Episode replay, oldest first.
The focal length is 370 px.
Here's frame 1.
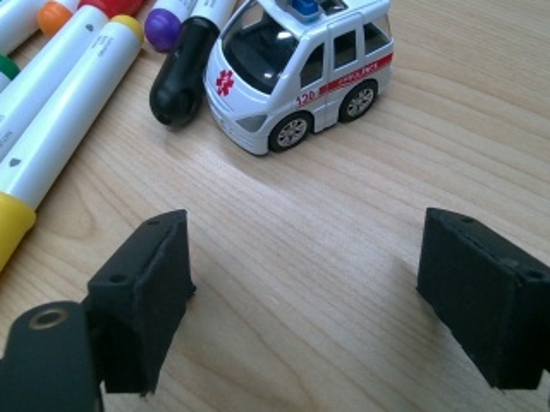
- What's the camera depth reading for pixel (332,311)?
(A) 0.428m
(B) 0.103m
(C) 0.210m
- B
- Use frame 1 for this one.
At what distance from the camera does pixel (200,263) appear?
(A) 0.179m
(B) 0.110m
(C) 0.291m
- B
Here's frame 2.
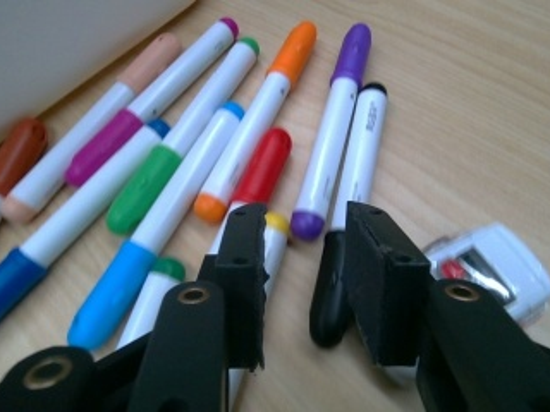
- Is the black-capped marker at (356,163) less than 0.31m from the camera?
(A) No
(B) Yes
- B
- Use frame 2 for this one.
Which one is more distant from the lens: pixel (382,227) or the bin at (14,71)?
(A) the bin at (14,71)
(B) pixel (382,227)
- A
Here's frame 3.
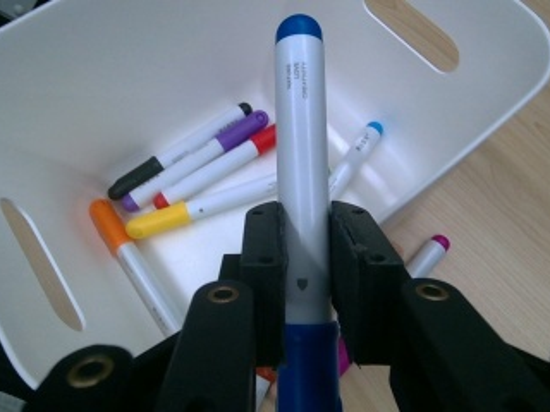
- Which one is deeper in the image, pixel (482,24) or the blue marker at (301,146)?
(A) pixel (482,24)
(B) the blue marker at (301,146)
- A
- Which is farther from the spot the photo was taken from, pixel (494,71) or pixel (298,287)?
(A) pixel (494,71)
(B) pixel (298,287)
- A
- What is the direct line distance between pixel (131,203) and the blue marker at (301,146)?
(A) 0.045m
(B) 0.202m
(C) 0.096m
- B
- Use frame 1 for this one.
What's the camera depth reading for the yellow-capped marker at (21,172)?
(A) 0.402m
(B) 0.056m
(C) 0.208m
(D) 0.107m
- D
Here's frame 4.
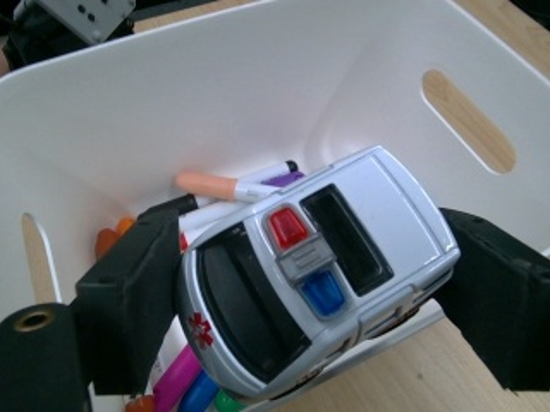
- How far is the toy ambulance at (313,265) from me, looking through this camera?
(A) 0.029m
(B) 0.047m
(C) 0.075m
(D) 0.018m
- C
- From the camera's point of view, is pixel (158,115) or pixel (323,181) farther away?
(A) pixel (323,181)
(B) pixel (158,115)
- B
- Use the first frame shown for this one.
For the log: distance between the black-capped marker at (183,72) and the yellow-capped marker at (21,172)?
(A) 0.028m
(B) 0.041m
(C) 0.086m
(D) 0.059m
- D
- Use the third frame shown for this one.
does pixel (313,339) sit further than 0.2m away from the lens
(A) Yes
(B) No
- B
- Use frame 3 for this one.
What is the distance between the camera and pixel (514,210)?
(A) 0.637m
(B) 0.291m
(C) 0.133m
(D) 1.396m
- B
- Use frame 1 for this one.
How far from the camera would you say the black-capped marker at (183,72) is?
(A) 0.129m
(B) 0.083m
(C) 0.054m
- A
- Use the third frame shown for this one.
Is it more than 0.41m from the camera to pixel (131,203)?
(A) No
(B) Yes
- A
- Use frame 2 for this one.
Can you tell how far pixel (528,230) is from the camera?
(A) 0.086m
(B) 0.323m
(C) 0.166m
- C
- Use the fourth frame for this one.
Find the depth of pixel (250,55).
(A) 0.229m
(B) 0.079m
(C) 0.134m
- A
